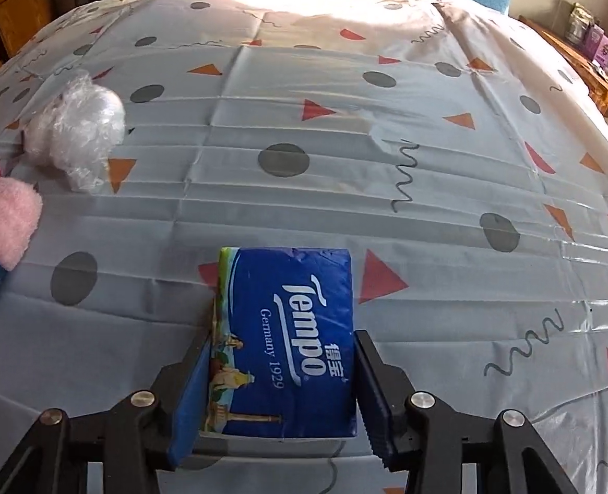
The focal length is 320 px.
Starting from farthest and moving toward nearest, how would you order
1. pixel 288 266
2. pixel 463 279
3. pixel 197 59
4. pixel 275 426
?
pixel 197 59
pixel 463 279
pixel 288 266
pixel 275 426

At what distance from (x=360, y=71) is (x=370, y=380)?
0.267 meters

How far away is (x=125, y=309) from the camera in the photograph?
131 millimetres

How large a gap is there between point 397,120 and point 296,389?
20.2cm

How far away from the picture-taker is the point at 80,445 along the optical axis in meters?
0.058

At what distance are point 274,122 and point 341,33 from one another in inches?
8.91

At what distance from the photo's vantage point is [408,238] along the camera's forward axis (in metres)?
0.165

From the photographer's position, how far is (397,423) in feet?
0.248

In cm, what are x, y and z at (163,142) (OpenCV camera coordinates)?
(-9.3, -7.1, 19.2)

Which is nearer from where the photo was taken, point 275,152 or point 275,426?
point 275,426

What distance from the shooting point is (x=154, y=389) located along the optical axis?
0.265 ft

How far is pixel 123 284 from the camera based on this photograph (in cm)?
13.7

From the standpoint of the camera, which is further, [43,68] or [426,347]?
[43,68]

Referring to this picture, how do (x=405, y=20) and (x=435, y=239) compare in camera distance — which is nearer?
(x=435, y=239)

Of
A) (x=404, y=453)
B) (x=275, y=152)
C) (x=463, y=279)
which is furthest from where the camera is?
(x=275, y=152)

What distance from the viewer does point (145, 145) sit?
19.0 cm

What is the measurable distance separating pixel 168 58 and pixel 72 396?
0.313 metres

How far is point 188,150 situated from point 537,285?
23.3 cm

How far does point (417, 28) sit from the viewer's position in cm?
32.5

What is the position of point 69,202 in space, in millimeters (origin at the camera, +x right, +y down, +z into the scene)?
(-145, -29, 160)

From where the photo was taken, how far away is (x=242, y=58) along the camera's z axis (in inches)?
10.36

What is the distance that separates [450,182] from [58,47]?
1.866ft

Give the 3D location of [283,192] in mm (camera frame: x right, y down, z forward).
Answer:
(-11, -30, 175)
